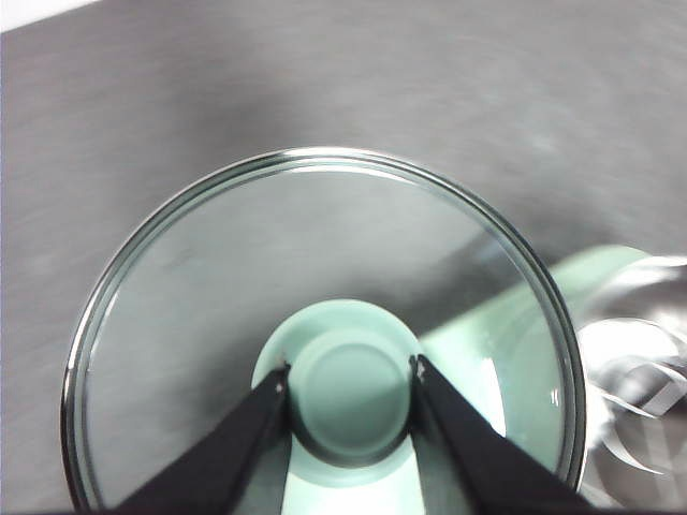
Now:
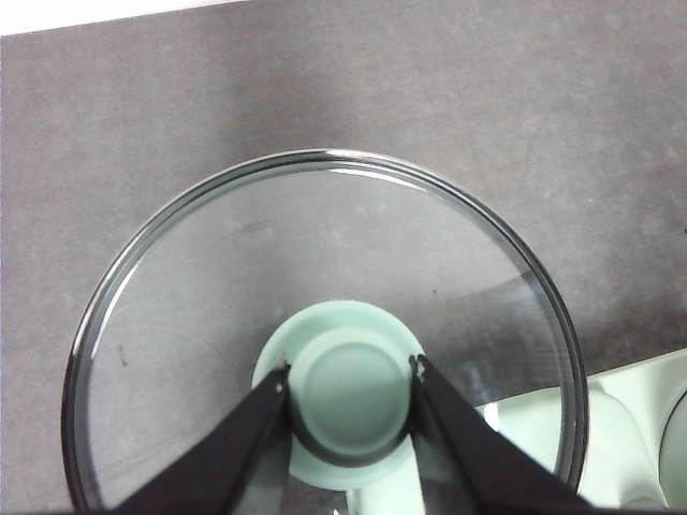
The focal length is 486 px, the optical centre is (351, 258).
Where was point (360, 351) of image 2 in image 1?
moved
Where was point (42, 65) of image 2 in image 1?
out of view
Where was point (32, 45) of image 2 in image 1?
out of view
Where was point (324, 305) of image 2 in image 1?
moved
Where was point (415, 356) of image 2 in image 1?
on the gripper
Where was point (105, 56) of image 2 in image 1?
out of view
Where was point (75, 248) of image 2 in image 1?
out of view
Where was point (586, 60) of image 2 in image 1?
[395, 21]
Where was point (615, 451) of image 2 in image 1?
hidden
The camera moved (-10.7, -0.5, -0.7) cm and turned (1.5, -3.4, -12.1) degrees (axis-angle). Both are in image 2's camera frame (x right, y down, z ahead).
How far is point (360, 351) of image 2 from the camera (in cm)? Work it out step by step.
In image 1: it moved, so can't triangulate
Estimated depth ≈ 10.9 cm
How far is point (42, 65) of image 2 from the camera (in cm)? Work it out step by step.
In image 1: out of view, so can't triangulate
Estimated depth ≈ 39.9 cm
